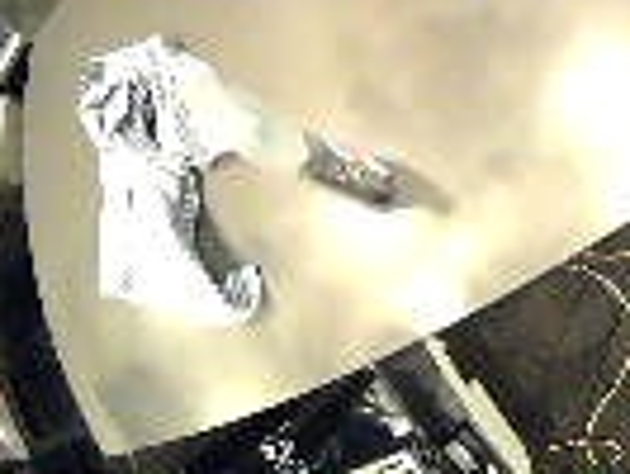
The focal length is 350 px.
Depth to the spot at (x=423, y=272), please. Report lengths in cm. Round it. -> 39
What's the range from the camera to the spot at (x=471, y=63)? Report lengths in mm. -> 360
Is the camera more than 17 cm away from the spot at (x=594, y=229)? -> Yep.
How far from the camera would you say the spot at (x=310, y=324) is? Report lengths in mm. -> 446
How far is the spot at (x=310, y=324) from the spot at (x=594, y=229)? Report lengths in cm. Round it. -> 34
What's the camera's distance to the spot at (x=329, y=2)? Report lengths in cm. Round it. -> 44
